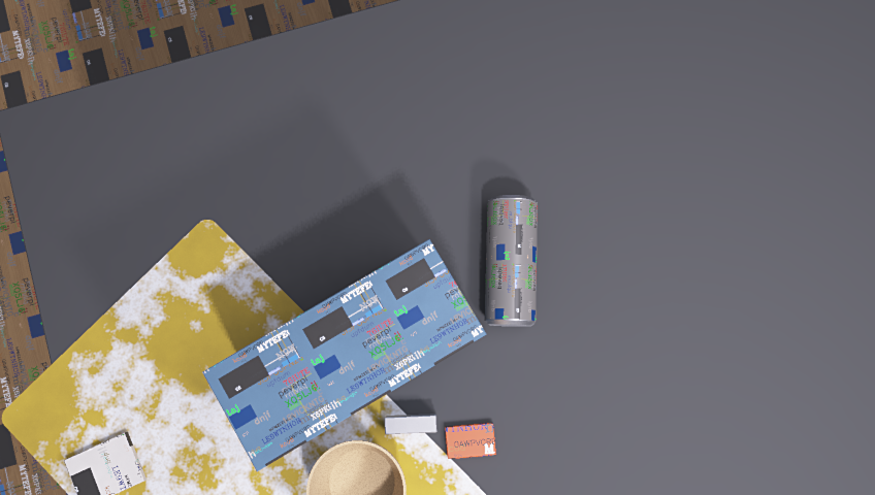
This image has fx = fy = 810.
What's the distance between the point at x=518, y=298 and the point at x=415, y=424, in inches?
about 6.5 inches
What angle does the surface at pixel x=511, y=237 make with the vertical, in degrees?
about 83 deg
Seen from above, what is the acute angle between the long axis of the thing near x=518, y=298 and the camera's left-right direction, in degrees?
about 88 deg
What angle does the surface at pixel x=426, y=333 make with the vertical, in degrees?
about 90 deg
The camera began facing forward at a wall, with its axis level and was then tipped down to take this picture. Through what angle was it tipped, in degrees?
about 82 deg
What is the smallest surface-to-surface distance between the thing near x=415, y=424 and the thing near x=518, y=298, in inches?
about 4.2 inches
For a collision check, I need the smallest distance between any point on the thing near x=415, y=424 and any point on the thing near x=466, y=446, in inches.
about 0.3 inches
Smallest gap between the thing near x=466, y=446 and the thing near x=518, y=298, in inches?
about 4.0 inches
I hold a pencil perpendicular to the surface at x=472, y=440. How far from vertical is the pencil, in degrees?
about 0 deg
